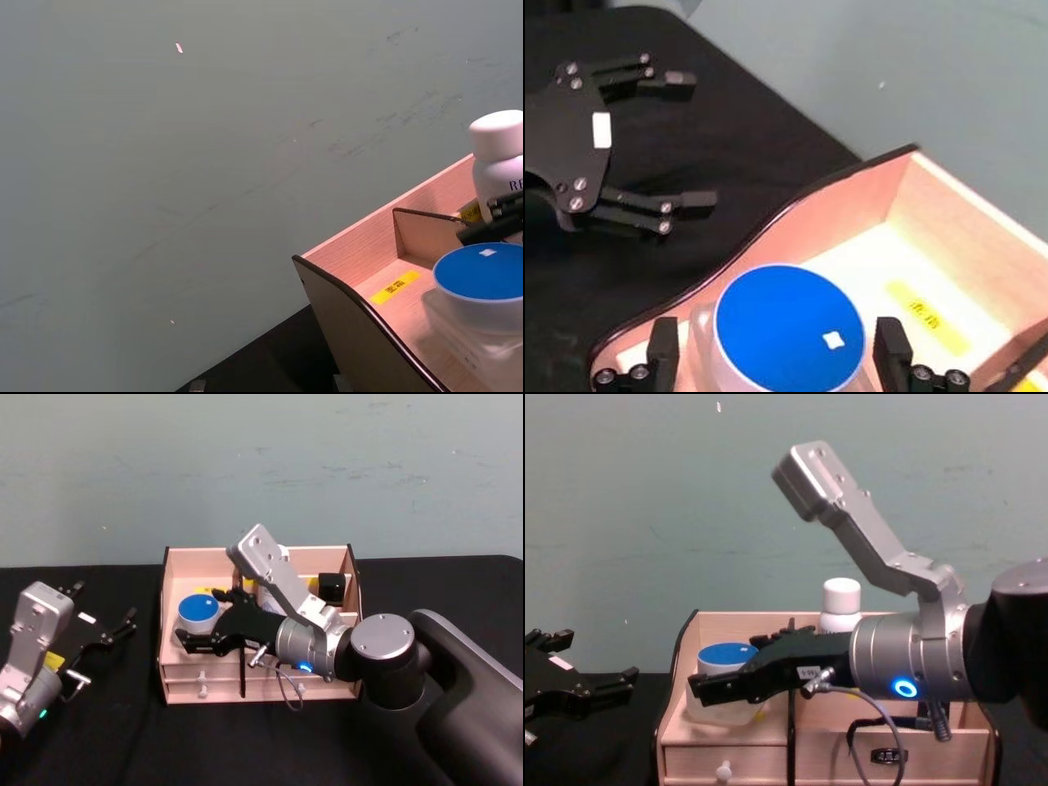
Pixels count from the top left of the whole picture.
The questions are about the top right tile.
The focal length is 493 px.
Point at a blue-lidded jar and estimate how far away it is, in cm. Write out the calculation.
Location: (789, 332)
Edges: (711, 343), (865, 343)
Apparent size = 865 - 711 = 154 px
Physical size ≈ 4.7 cm
Depth = focal length * physical size / apparent size = 493 * 4.7 / 154 = 15.0 cm
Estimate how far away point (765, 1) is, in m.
0.551
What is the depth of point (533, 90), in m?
0.512
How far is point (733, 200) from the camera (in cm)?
42.5
